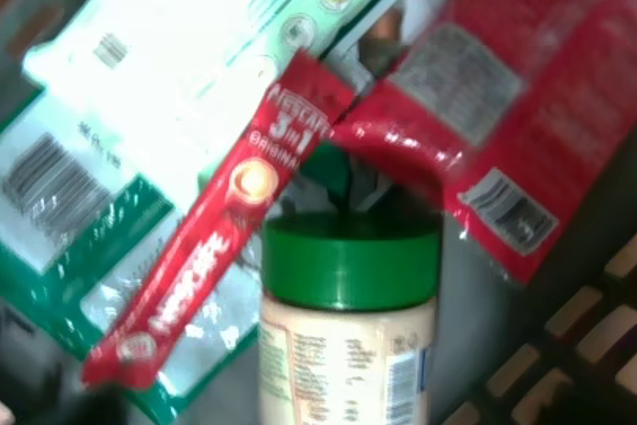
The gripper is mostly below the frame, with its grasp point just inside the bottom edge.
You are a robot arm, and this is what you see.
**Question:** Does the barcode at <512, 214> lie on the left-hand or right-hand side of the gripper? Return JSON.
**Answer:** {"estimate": "right"}

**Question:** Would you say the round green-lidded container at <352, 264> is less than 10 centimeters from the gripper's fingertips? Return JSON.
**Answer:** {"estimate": true}

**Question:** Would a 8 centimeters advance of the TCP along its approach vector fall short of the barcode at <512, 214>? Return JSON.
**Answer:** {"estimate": true}

